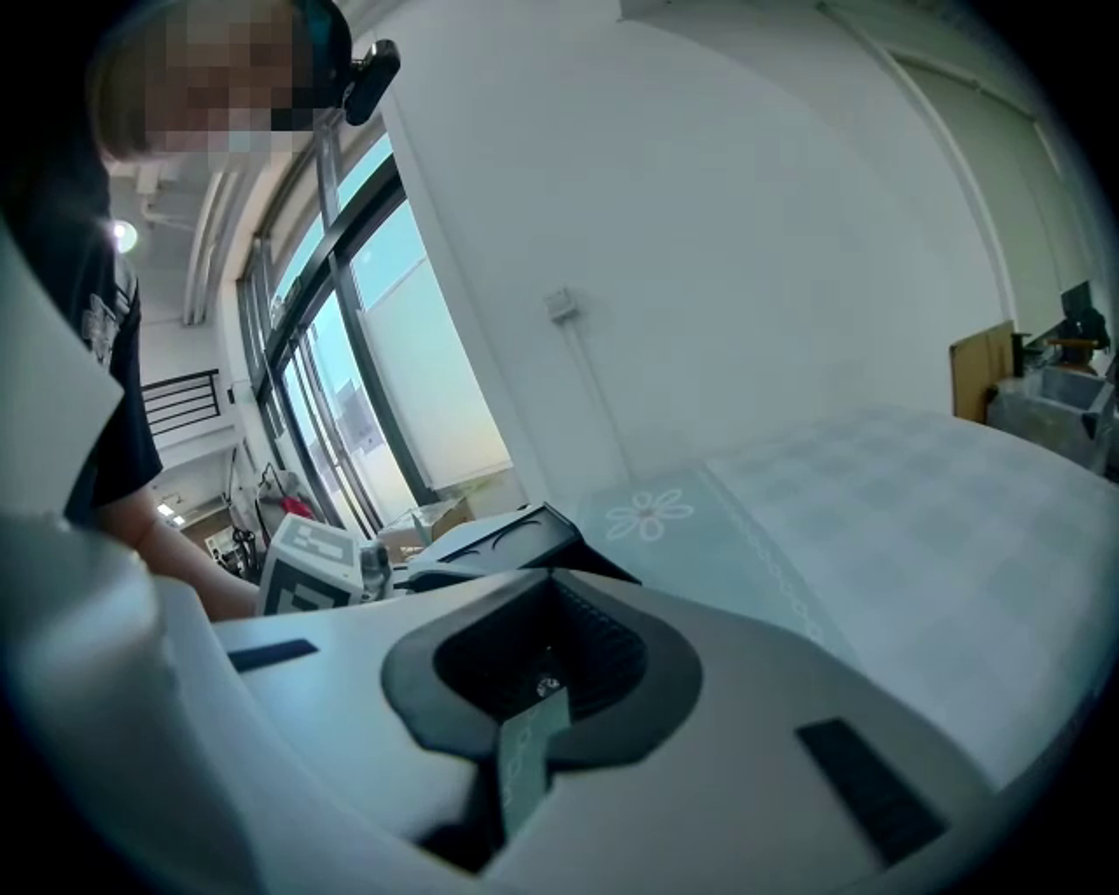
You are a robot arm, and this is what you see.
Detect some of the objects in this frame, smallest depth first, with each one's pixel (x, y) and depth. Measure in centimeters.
white wall socket: [560, 306]; 73.3 cm
cardboard box: [411, 532]; 104.3 cm

